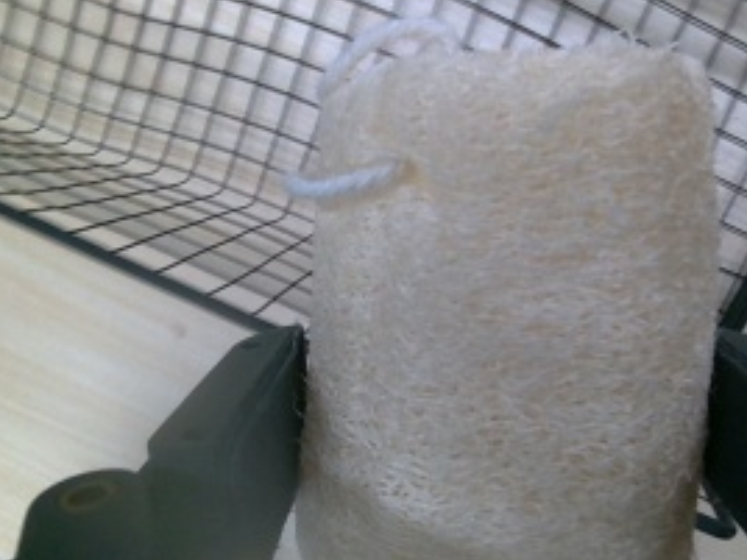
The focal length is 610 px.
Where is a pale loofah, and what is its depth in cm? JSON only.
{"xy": [514, 319], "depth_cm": 7.0}
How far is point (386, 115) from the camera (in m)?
0.070
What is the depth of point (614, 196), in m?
0.068
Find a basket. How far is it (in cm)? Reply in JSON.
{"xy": [107, 112], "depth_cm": 23.1}
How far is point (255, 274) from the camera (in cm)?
23.5
